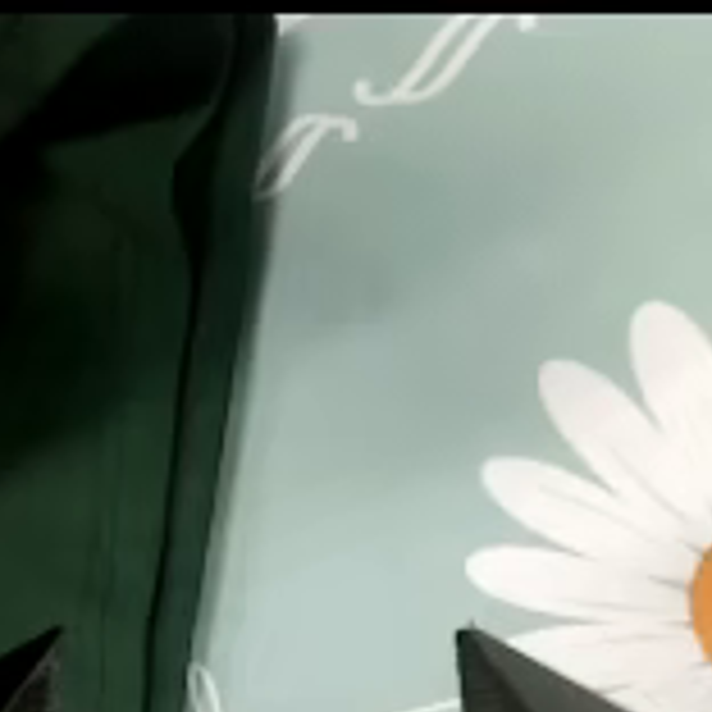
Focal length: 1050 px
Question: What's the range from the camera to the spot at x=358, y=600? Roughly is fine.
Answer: 24 cm

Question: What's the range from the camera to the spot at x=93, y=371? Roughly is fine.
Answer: 23 cm

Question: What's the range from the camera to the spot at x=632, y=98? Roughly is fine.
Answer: 19 cm

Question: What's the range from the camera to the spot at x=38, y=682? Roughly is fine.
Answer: 17 cm

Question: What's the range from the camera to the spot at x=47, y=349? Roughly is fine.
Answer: 23 cm

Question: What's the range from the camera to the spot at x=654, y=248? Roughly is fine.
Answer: 20 cm

